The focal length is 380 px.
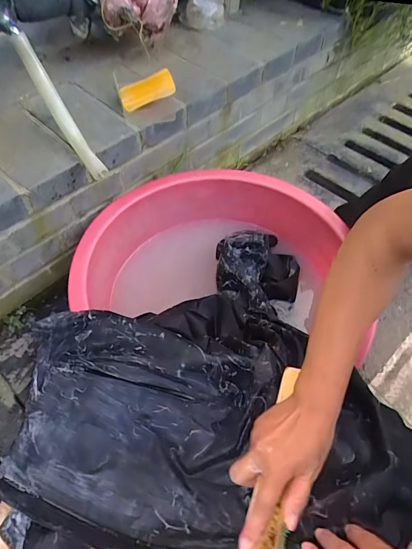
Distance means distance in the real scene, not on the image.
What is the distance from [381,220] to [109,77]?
2.031 ft

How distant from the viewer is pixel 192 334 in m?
0.609

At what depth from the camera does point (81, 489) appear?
506 mm

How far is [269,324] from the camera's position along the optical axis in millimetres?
646

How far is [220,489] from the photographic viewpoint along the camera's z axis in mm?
483

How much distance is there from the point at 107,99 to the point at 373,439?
735mm

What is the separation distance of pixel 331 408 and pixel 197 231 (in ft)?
1.844

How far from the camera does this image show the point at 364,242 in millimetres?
387

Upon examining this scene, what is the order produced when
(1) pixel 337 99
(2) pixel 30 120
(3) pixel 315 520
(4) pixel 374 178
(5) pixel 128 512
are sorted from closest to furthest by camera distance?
(3) pixel 315 520
(5) pixel 128 512
(2) pixel 30 120
(4) pixel 374 178
(1) pixel 337 99

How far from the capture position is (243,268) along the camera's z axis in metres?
0.704

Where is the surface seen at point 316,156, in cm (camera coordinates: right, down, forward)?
(31.2, -33.4, 108.6)

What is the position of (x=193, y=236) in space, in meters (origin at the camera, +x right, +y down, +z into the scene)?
(-0.029, -0.087, 0.884)

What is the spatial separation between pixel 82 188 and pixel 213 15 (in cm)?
54.4

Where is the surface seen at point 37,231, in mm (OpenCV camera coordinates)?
(-306, -78, 699)

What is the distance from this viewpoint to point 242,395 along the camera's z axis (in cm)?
51.3

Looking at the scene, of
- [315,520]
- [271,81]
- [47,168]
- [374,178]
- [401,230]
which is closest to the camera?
[401,230]

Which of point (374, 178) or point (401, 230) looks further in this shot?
point (374, 178)

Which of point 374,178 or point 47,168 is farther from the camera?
point 374,178

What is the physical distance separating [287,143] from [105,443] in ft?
3.000

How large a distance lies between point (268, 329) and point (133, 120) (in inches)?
17.82

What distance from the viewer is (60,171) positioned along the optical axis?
0.663 m

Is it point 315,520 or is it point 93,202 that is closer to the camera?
point 315,520

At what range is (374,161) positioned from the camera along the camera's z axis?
1062 millimetres
